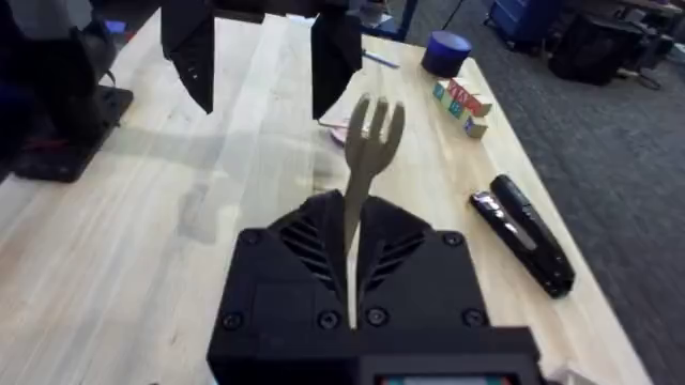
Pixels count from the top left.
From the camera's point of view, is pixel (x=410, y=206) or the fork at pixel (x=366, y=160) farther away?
Probably pixel (x=410, y=206).

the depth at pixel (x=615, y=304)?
170.3 cm or so.

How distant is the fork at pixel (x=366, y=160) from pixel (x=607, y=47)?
Approximately 388.8 cm.

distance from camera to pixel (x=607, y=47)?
It's roughly 323.2 cm from the lens.

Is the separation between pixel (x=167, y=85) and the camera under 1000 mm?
Yes.

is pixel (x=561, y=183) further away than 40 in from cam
Yes.

